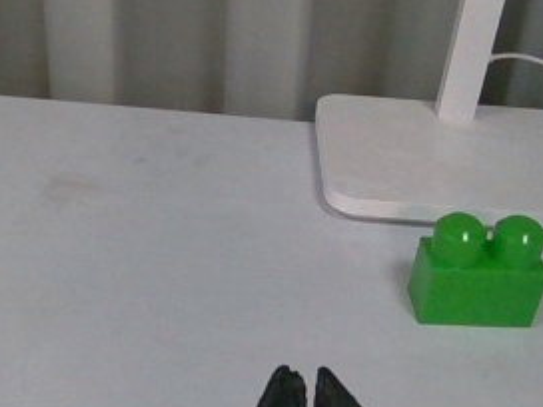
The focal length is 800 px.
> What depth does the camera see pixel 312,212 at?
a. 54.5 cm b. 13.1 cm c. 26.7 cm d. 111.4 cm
a.
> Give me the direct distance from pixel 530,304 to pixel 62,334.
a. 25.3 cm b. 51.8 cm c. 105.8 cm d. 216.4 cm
a.
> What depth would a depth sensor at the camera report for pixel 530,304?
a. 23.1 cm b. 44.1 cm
b.
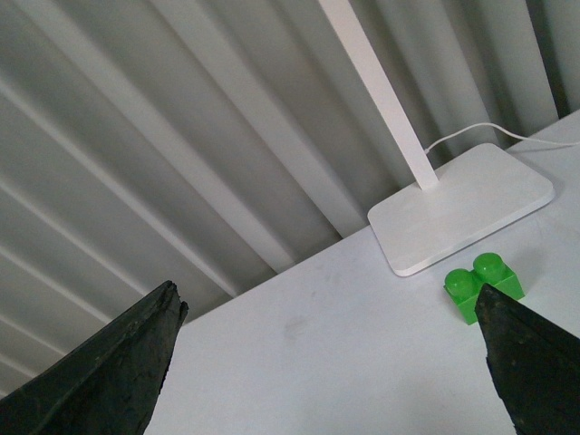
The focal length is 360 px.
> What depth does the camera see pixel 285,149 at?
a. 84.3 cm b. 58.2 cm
b.
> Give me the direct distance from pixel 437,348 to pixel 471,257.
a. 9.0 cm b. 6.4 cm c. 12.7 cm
c.
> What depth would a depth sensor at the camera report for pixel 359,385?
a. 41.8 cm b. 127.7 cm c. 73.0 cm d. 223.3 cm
a.
